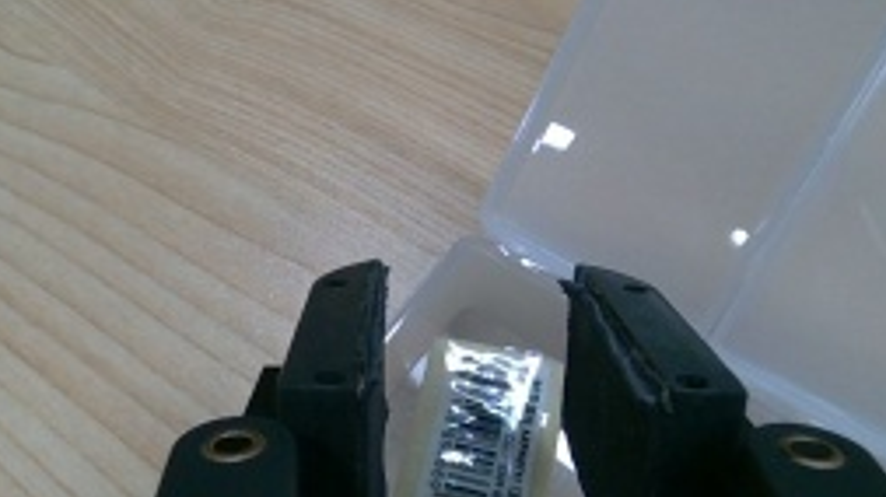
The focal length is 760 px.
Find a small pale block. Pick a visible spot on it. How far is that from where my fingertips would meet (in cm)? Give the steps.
Where the fingertips would meet: pixel (475, 348), depth ≈ 11.2 cm
Small pale block: pixel (481, 453), depth ≈ 9.4 cm
Forward = object depth − fingertip depth = 9.4 − 11.2 = -1.8 cm
Right of the fingertips ≈ -0.1 cm
Down from the fingertips ≈ 1.2 cm
Total distance = √(forward² + right² + down²) = √((-1.8)² + (-0.1)² + 1.2²) = 2.2 cm
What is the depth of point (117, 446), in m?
0.131
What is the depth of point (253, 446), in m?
0.071
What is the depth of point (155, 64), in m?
0.181
